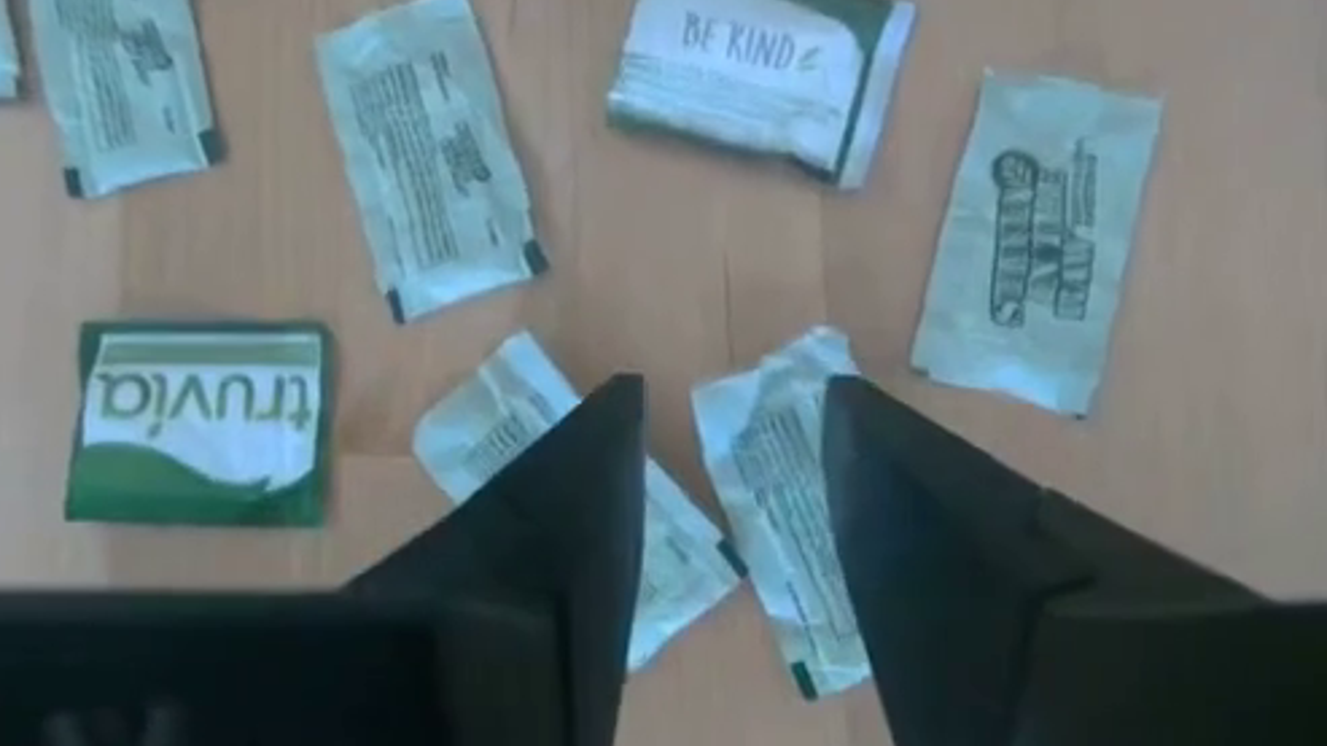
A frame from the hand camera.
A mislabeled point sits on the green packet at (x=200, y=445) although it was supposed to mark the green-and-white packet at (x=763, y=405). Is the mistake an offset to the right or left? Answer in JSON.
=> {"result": "left"}
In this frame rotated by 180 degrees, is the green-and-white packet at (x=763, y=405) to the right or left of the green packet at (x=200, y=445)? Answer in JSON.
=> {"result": "left"}
